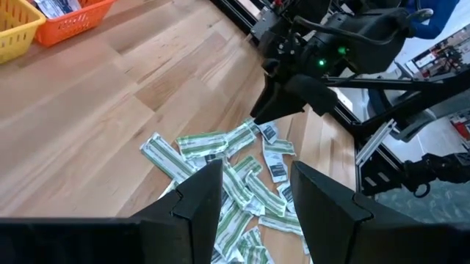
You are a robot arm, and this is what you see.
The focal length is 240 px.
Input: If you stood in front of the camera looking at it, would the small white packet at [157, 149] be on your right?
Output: yes
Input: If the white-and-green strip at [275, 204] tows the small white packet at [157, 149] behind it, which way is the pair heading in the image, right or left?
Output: right
